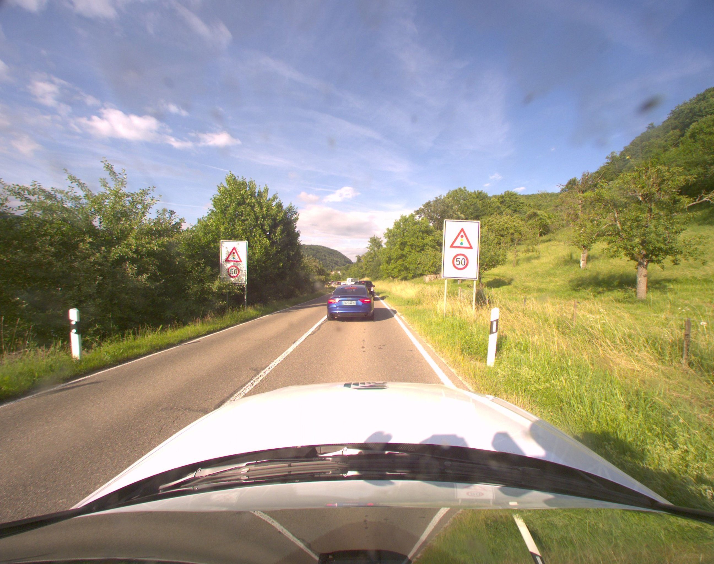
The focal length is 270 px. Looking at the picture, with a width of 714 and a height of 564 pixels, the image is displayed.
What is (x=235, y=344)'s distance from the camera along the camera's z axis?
21.3 feet

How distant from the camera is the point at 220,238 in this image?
15032 millimetres

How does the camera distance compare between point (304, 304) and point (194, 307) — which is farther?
point (304, 304)

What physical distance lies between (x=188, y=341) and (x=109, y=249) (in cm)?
505

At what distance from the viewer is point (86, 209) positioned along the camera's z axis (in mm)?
9532

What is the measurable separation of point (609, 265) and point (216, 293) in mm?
24471

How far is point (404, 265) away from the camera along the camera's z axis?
44285 mm

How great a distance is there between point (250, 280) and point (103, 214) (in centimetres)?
680

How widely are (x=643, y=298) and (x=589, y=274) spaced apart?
242 inches

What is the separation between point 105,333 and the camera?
7107mm

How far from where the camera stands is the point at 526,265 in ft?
92.4

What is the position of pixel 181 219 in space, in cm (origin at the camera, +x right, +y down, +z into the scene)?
(-805, -268, 1190)

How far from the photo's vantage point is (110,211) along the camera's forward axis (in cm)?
1004

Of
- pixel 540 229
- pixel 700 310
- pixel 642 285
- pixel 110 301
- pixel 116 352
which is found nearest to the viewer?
pixel 116 352

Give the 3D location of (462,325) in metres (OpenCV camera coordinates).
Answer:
(2.86, 1.28, 7.62)

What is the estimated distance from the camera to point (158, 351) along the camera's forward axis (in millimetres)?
6127

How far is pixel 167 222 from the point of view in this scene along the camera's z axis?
10810mm

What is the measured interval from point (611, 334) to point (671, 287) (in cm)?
1040

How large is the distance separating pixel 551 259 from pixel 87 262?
36.5 m

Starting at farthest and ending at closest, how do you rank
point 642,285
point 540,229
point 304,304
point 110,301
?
point 540,229 > point 304,304 > point 642,285 > point 110,301

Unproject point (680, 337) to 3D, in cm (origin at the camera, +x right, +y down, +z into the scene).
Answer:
(547, 97, 458)

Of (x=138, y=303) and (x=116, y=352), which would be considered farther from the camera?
(x=138, y=303)

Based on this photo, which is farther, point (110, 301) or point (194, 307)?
point (194, 307)
